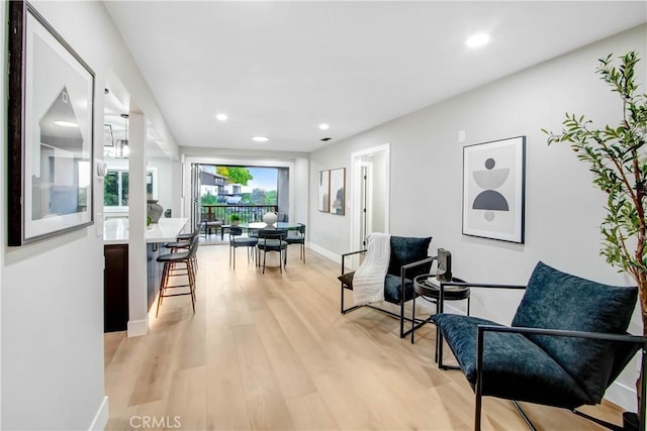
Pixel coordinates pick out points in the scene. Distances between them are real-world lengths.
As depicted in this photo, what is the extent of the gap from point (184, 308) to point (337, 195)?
11.3 feet

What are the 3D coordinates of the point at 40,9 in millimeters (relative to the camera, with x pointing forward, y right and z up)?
(1073, -1014, 740)

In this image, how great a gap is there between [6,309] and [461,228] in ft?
10.7

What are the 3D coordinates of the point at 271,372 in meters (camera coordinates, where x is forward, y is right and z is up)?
(2.21, -0.39, -1.17)

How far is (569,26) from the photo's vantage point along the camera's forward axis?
6.19ft

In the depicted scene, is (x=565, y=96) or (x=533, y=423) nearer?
(x=533, y=423)

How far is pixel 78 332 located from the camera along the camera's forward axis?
55.8 inches

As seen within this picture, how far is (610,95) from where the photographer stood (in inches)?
78.1

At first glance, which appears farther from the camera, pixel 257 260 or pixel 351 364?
pixel 257 260

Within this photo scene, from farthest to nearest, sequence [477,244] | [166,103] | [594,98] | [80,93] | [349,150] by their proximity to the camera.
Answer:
[349,150] → [166,103] → [477,244] → [594,98] → [80,93]

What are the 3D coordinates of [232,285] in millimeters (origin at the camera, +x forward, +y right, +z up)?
(4383, -1340, -1022)

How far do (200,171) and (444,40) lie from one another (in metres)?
8.14

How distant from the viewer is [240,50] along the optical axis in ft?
7.46

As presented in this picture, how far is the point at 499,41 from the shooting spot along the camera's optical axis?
2080mm

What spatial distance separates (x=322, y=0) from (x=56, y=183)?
1.58 metres

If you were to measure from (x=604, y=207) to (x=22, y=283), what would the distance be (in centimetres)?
303

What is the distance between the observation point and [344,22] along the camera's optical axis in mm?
1879

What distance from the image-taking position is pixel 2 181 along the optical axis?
911 mm

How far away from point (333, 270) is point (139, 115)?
3.74m

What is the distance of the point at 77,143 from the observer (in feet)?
4.29

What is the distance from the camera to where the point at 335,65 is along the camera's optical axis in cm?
249

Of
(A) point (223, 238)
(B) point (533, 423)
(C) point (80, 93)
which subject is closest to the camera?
(C) point (80, 93)

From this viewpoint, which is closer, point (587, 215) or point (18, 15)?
point (18, 15)
